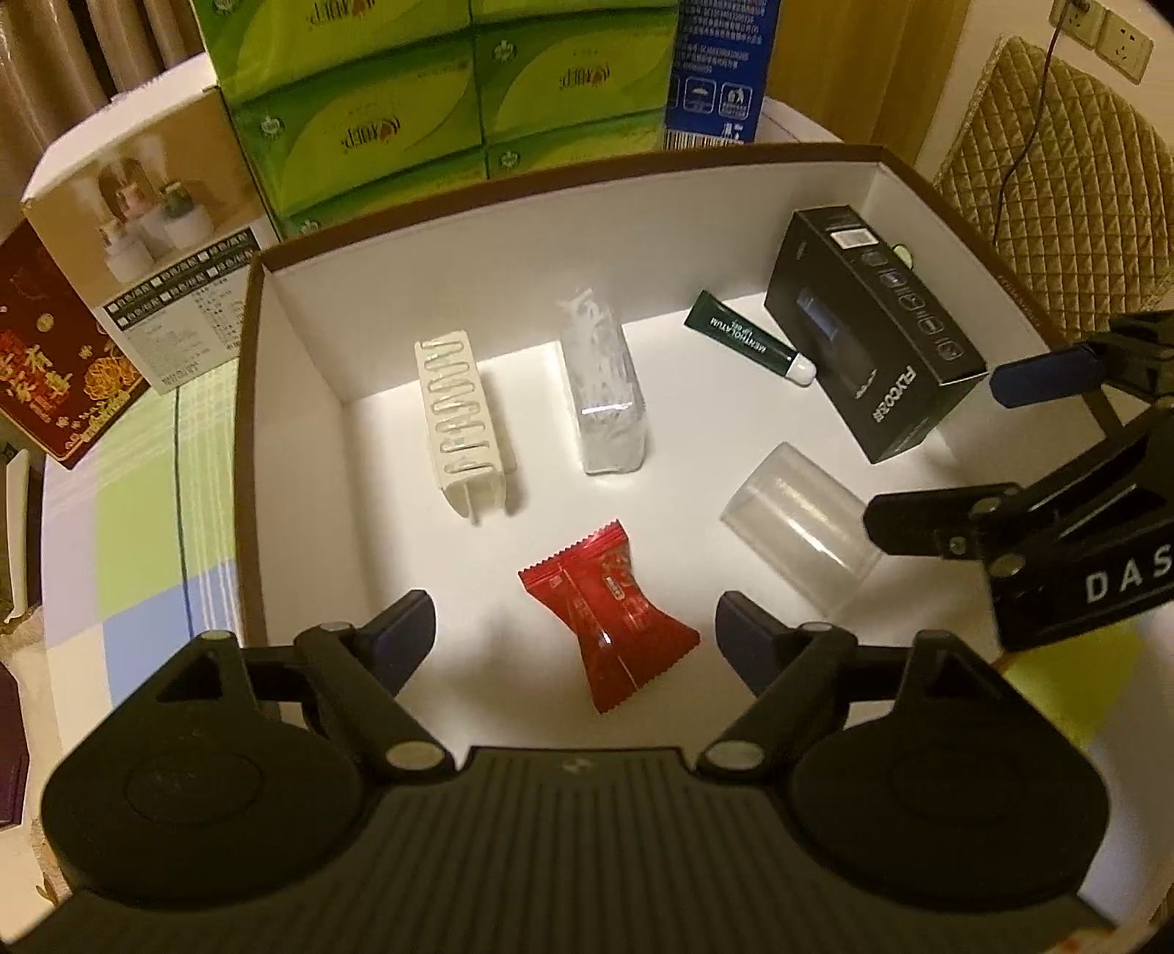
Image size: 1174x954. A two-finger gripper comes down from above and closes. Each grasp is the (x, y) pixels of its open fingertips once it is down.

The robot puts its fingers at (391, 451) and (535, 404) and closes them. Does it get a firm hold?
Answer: Yes

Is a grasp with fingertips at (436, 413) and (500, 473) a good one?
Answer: No

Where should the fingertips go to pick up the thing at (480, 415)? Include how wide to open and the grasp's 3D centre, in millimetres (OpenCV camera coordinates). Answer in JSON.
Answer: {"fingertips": [[418, 454], [516, 429]], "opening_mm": 50, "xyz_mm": [-53, -12, 265]}

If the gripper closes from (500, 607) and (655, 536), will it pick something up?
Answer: Yes

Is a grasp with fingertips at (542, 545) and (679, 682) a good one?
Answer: Yes

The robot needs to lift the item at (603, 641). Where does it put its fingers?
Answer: [[548, 649], [661, 586]]

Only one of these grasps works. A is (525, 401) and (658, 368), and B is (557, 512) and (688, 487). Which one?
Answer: A

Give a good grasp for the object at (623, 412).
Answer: [[544, 399], [644, 379]]

